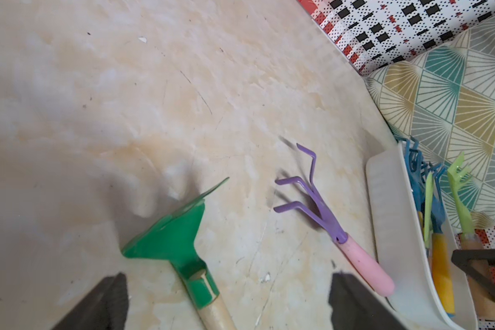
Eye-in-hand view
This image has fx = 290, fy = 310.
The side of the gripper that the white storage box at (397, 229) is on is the right.
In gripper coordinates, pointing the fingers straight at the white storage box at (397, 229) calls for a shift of 23.0 centimeters right and 20.1 centimeters down.
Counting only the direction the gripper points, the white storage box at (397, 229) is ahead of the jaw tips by 22.6 centimeters.
